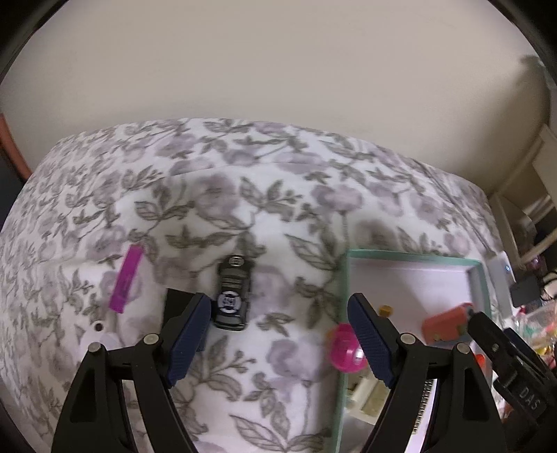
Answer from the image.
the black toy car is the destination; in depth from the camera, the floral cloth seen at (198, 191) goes closer
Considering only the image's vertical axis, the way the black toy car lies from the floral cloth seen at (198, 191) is down.
